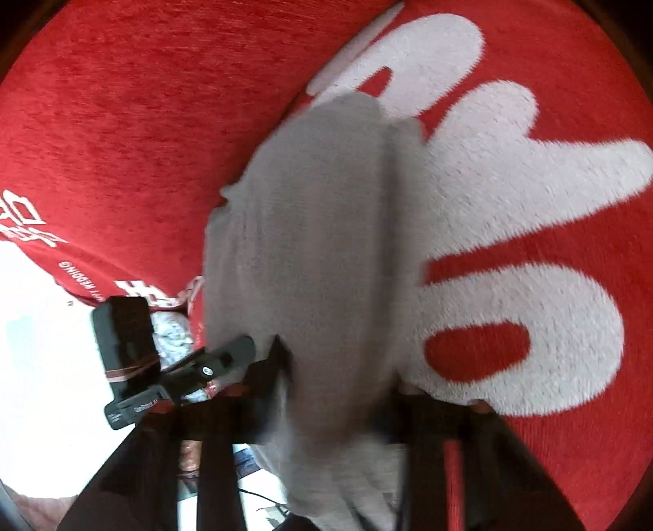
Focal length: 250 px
Input: Which is farther from the spot the photo was taken from, the surface at (213, 301) or the surface at (148, 132)? Reply in plain English.
Output: The surface at (213, 301) lies farther out.
Input: Report the depth value at the surface at (200, 175). Answer in centimetres. Reply in plain English.
Output: Close to 18.9 cm.
Input: Camera-to-surface at (232, 171) range? Answer in centimetres. Reply in plain English.
Output: Maybe 20.7 cm.
Input: Is the surface at (398, 347) less than 5.1 cm out from the lens? Answer yes or no.
Output: No.
Input: is the surface at (309, 104) nearer to camera compared to the surface at (426, 359)
Answer yes or no.
Output: No.
Input: I'm wondering how far the surface at (232, 171) is from the surface at (213, 301). Answer in centimetres. Reply in plain English.
Output: Around 11.9 cm.
Input: how far apart the surface at (426, 359) and the surface at (398, 347)
Answer in centimetres. Reply in plain English.
Output: Around 1.4 cm, point to point.
